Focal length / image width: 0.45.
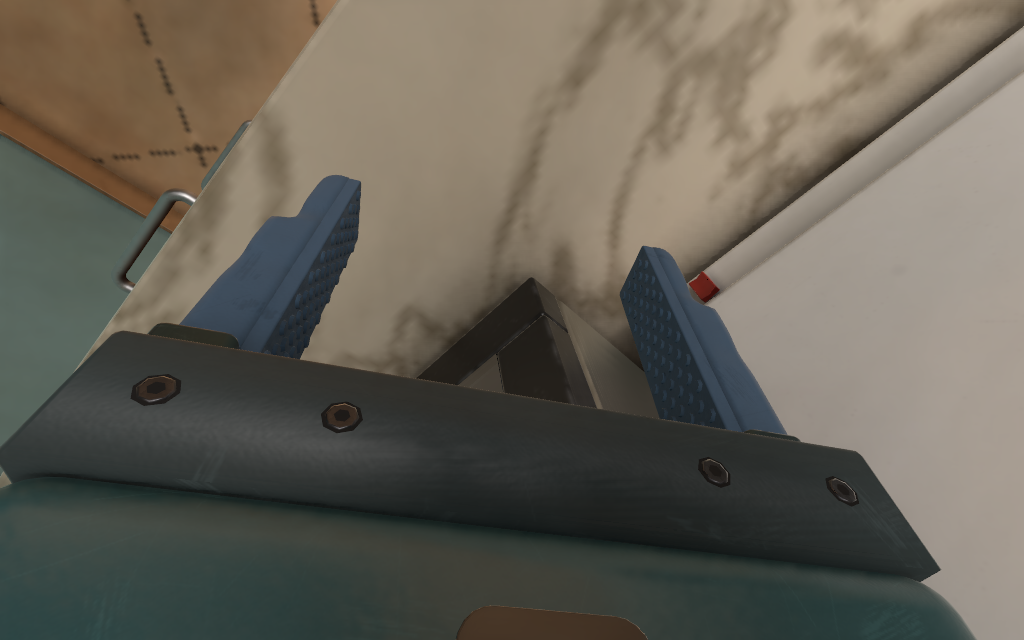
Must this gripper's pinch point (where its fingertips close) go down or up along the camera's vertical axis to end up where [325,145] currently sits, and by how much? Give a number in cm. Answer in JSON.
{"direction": "up", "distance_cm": 8.2}

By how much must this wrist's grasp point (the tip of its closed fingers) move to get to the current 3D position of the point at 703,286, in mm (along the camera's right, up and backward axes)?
(145, 0, -205)

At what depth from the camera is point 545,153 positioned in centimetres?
31.6

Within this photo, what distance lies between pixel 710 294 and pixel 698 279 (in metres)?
0.016

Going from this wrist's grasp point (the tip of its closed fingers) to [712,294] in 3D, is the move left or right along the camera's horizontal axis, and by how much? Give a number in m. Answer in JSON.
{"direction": "right", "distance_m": 0.149}

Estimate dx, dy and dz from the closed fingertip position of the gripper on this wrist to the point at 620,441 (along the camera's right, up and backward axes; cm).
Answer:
(1.8, -4.1, 8.4)

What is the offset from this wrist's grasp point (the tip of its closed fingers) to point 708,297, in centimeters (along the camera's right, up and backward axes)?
(14.6, -0.8, -19.9)

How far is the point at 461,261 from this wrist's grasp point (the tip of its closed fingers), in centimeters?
20.8

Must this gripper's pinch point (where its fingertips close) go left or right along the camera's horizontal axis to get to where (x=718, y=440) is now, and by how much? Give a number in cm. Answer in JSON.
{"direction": "right", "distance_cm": 3.4}

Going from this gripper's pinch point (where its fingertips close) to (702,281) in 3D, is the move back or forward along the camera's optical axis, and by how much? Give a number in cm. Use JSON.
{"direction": "forward", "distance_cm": 20.7}

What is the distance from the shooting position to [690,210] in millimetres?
356

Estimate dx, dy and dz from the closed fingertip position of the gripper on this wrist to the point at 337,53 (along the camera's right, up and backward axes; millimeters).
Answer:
(-93, 123, -116)

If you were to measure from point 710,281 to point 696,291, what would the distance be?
0.012 metres

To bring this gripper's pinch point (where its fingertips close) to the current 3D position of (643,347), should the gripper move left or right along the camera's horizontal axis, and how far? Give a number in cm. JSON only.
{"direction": "right", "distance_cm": 4.1}

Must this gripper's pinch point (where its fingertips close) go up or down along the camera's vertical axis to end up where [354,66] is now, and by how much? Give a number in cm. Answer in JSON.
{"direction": "up", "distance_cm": 11.9}

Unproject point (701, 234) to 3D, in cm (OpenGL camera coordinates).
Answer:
(14.6, 6.6, -37.0)

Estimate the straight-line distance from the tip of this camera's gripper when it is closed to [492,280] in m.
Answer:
0.218

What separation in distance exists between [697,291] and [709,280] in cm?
1.1

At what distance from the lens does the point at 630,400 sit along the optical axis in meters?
0.335

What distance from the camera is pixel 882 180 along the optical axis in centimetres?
28.3
